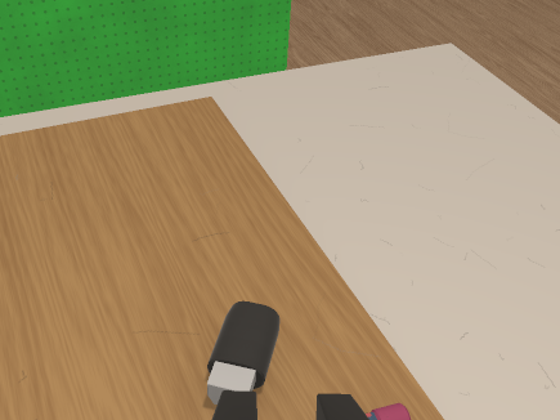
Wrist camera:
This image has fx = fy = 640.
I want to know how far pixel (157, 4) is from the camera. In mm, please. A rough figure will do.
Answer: 675
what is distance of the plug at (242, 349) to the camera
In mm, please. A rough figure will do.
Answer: 228
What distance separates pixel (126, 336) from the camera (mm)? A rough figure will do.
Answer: 249
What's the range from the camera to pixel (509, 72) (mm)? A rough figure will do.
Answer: 1943
